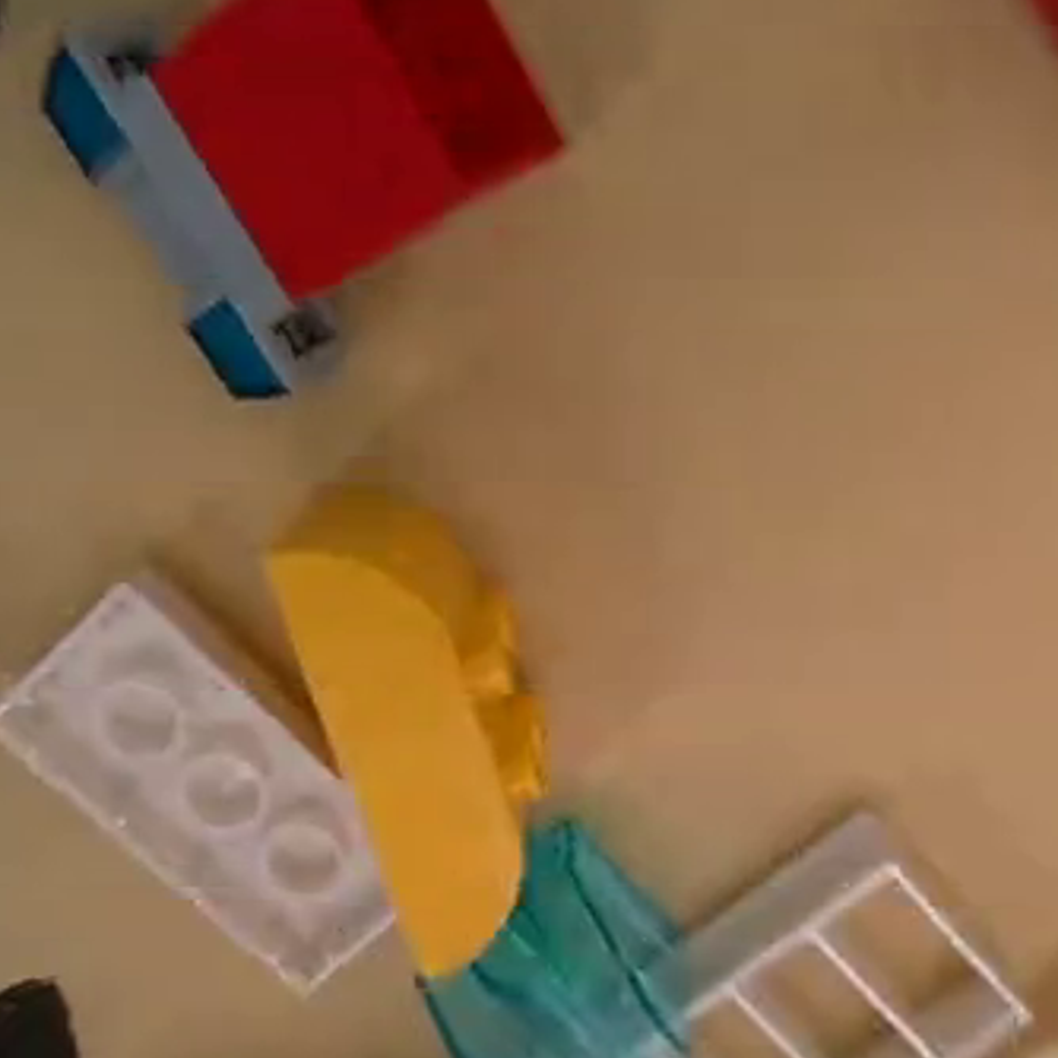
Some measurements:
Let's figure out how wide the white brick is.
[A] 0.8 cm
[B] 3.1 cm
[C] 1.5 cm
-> [B]
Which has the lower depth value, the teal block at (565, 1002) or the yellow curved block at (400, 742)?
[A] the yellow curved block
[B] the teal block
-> [A]
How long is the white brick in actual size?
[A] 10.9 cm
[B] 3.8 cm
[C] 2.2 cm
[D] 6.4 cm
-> [D]
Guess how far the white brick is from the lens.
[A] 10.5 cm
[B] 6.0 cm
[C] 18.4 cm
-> [C]
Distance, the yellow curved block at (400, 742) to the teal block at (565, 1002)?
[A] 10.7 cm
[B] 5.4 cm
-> [B]
